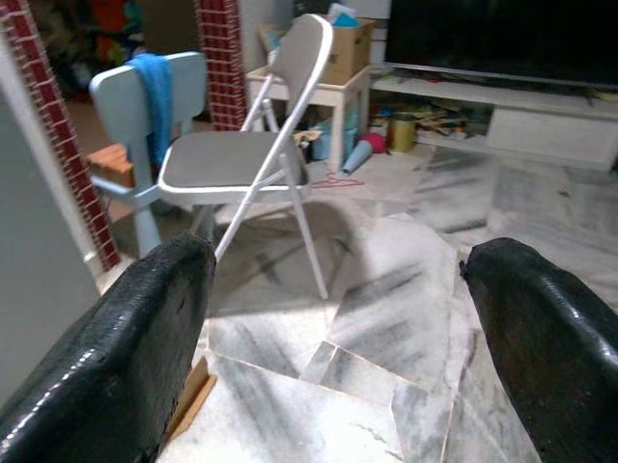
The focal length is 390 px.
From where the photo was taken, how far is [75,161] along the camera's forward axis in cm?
109.5

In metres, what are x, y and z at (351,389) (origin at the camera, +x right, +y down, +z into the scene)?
(0.105, 0.398, 0.959)

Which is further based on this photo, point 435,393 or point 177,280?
point 435,393

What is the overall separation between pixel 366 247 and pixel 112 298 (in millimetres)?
1364

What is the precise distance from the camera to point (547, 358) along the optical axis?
0.07 m

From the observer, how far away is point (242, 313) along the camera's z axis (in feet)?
3.78

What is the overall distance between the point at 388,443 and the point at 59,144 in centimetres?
111.5

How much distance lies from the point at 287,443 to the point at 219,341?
1.098 ft

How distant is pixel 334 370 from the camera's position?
1.00m

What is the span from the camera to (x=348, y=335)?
1091 millimetres

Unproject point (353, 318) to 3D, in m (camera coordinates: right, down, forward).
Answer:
(0.131, 0.266, 1.139)

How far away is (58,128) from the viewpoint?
103.1 cm

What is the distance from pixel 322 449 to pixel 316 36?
92.9cm

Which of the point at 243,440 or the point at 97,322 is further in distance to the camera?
the point at 243,440

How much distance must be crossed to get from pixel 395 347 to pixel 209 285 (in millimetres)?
1043

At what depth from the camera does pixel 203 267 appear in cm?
9.1

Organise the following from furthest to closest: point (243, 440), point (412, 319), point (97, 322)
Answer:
point (412, 319) → point (243, 440) → point (97, 322)

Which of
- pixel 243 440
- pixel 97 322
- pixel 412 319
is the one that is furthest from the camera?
pixel 412 319

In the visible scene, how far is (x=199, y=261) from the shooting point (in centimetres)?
8.8

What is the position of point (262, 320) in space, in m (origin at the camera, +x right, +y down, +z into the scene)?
(-0.136, 0.270, 1.132)

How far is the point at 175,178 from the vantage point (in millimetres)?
974

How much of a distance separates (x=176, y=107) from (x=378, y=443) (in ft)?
3.36

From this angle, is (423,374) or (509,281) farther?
(423,374)
